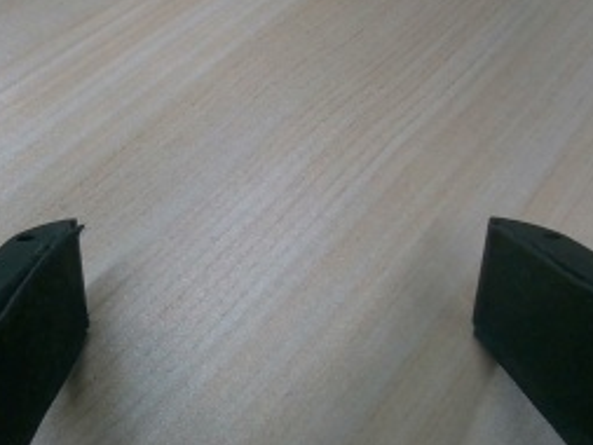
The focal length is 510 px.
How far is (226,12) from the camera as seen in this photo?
0.15 metres

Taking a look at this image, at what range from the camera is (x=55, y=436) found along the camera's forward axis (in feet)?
0.29

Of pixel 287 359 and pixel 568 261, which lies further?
pixel 287 359

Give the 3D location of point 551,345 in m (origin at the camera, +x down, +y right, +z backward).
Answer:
(0.018, 0.037, -0.079)

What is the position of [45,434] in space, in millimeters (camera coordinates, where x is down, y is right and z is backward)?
(39, -46, -88)

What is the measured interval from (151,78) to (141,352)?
0.240 ft

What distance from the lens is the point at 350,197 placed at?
12.0cm

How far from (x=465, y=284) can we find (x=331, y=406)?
0.129 feet

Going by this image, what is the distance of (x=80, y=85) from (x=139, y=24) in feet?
0.09

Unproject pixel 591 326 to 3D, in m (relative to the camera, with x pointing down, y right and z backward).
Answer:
(0.014, 0.039, -0.072)

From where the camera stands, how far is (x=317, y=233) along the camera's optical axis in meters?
0.12

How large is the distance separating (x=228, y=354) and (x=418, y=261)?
46mm

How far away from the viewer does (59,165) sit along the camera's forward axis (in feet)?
0.38

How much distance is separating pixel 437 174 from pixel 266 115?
0.04 m

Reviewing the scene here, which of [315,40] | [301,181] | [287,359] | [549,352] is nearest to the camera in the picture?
[549,352]

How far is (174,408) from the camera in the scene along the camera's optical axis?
0.306 ft

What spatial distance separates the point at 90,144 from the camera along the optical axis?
119 millimetres

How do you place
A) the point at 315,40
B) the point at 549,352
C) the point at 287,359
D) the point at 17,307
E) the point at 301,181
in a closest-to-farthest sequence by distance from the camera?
the point at 17,307, the point at 549,352, the point at 287,359, the point at 301,181, the point at 315,40

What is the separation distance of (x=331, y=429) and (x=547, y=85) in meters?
0.11

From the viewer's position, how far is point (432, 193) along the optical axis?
12.4 cm

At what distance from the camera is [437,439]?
9.7 cm

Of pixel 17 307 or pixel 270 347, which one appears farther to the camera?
pixel 270 347

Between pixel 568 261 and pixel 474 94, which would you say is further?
pixel 474 94
